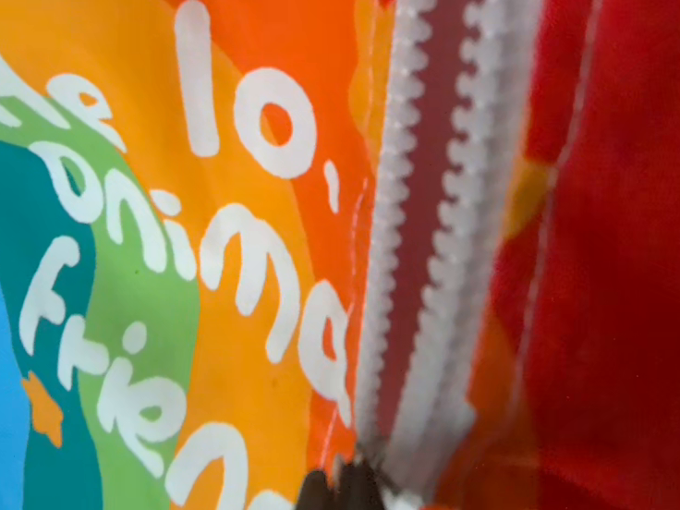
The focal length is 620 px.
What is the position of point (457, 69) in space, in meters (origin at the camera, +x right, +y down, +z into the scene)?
(0.015, -0.023, 0.079)

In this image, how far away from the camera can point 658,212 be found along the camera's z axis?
0.085 metres

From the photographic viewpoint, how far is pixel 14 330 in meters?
0.167

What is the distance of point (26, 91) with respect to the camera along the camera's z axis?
0.379 feet

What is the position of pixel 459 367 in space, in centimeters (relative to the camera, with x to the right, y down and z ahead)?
(1.7, 1.5, 9.6)

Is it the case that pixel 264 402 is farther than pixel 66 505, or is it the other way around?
pixel 66 505

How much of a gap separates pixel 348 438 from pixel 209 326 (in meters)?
0.044

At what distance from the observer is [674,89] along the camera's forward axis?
7.9 centimetres

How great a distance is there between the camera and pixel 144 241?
0.134 m

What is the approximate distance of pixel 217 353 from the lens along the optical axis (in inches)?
5.25

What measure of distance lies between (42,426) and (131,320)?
0.170 feet

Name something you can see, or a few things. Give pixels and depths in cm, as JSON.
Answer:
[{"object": "white zipper", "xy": [406, 92], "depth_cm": 8.1}]

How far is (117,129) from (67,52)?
17mm

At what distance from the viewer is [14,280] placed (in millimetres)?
162

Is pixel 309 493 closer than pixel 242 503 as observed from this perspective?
Yes

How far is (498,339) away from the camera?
0.096 metres

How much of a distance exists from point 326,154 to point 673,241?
51 mm

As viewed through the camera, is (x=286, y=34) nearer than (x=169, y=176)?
Yes
